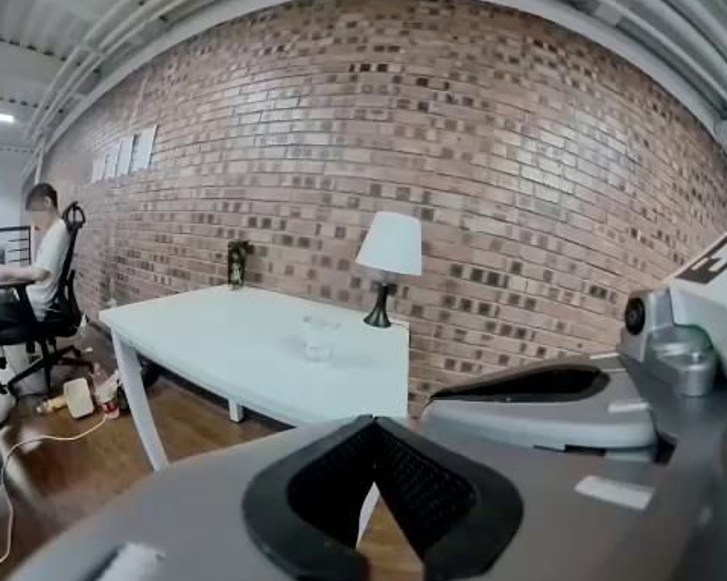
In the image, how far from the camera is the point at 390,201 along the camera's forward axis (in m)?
0.85

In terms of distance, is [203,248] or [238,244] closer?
[238,244]

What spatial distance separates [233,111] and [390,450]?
1.45 meters

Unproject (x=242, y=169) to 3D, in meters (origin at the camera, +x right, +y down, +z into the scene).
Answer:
(-0.562, -0.569, 0.948)

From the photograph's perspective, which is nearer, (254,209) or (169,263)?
(254,209)

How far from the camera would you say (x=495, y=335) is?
82.8 centimetres

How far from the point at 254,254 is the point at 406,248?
0.69 metres

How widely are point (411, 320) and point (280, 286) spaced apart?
0.58 metres

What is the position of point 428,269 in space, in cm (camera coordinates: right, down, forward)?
(24.4, -8.0, 85.0)

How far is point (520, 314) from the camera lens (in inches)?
31.45

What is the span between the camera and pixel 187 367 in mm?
360

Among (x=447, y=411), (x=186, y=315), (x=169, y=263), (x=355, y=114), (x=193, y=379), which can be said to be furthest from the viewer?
(x=169, y=263)

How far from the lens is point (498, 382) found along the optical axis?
11.5cm

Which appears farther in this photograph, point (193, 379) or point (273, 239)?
point (273, 239)

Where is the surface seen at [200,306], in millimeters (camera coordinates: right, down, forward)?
(-521, 44, 647)

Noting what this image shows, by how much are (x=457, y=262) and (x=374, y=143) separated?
0.56 metres

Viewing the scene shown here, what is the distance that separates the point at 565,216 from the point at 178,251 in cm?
186.0

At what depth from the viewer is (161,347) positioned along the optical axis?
37.8 centimetres

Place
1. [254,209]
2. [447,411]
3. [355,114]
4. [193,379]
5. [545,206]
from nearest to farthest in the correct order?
[447,411] < [193,379] < [545,206] < [355,114] < [254,209]

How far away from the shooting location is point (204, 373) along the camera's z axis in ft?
1.15

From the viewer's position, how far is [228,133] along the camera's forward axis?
37.03 inches

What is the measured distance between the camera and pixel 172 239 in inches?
42.67

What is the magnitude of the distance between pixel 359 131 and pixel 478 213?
56.7 cm
